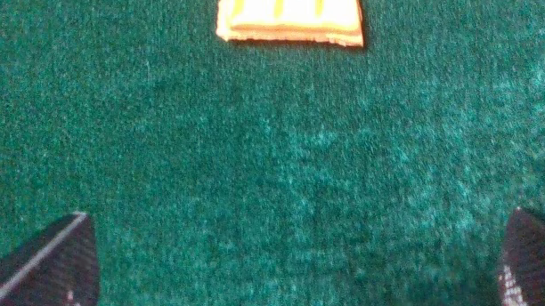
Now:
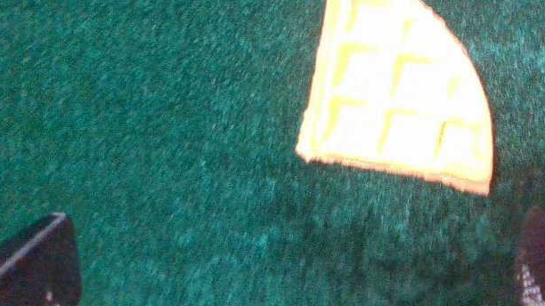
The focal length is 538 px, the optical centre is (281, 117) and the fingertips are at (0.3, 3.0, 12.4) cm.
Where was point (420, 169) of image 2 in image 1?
[308, 25]
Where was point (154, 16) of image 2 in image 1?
out of view
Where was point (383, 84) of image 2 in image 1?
out of view
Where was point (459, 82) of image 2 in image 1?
out of view
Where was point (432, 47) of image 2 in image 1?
out of view
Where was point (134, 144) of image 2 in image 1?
[90, 55]
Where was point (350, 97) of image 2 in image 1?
out of view
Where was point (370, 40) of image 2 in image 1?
out of view
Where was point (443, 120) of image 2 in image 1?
out of view
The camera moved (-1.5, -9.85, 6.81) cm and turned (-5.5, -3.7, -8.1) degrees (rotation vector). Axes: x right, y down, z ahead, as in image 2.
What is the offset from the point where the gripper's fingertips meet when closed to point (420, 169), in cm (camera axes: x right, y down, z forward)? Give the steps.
Same point in image 1: (308, 25)
Lens distortion: small
Corrected for the turn = (308, 25) rotated by (5.5, 3.7, 8.1) degrees = (361, -22)
Shift in y = -22 − 169 = -191 px
Pixels from centre = -22 − 117 = -139 px
Depth = (focal length × move down − pixels from centre × move ahead) / shift = (538 × (-9.85) − (-139) × 6.81) / (-191) = (-5299.3 − (-946.59)) / (-191) = -4352.71 / (-191) = 22.8 cm
Right of the camera = (x − centre x) × depth / focal length = (420 − 281) × 22.8 / 538 = 5.9 cm
Down from the camera = (y − centre y) × depth / focal length = (169 − 117) × 22.8 / 538 = 2.2 cm
Offset = (right, down, depth) − fingertips = (5.9, 2.2, 22.8) − (0.3, 3.0, 12.4) = (5.6, -0.8, 10.4) cm
Between the fingers? no
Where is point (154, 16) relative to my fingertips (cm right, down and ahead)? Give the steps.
Same point in image 1: out of view, so can't triangulate
Depth by eye ≈ 26.1 cm
Right of the camera = (x − centre x) × depth / focal length = (154 − 281) × 26.1 / 538 = -6.2 cm
Down from the camera = (y − centre y) × depth / focal length = (16 − 117) × 26.1 / 538 = -4.9 cm
Offset = (right, down, depth) − fingertips = (-6.2, -4.9, 26.1) − (0.3, 3.0, 12.4) = (-6.5, -7.9, 13.7) cm
Between the fingers? no
